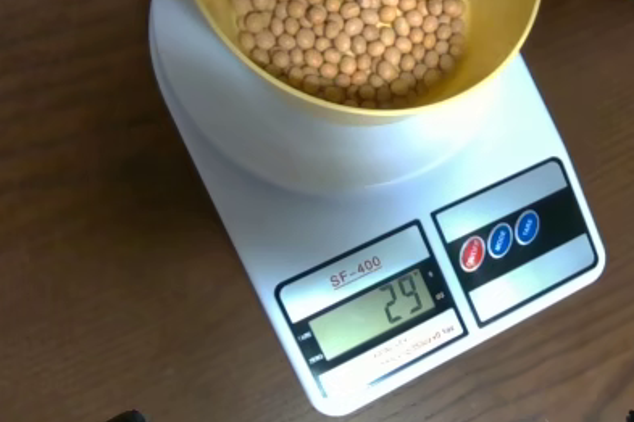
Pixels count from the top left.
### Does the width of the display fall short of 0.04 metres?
yes

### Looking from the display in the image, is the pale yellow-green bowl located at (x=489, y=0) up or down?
up

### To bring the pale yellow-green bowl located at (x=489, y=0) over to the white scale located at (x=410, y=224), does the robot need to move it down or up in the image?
down

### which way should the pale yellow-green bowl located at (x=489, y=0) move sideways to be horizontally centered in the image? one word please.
left

